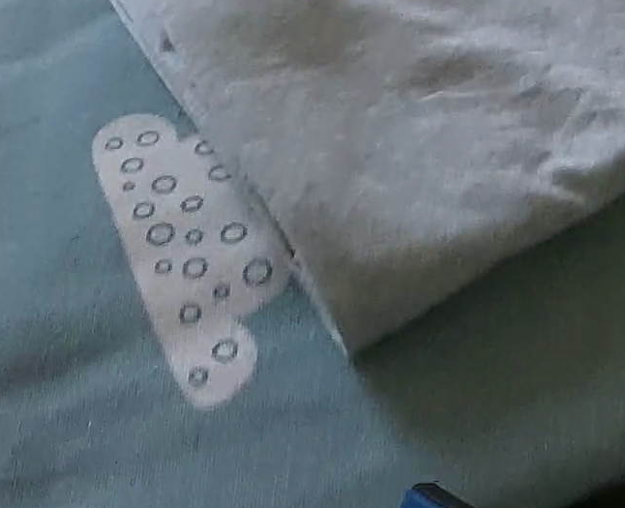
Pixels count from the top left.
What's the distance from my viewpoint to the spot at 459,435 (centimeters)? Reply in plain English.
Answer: The spot at 459,435 has a depth from the camera of 19.0 cm.
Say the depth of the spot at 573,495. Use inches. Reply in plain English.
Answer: From the lens, the spot at 573,495 is about 7.1 in away.
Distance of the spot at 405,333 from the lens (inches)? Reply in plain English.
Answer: The distance between the lens and the spot at 405,333 is 8.3 in.
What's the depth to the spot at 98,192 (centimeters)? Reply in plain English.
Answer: The spot at 98,192 is at a depth of 25.7 cm.
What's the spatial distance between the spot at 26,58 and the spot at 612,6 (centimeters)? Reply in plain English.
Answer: The distance separating the spot at 26,58 and the spot at 612,6 is roughly 26.2 cm.
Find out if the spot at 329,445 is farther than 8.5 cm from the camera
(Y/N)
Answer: Y
